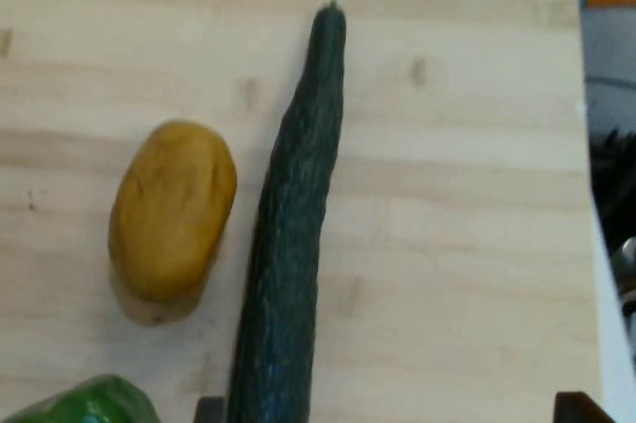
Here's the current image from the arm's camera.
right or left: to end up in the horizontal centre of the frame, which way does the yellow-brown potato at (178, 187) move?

Right.

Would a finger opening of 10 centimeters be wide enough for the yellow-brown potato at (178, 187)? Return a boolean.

True

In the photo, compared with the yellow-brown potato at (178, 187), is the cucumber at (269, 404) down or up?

Down.

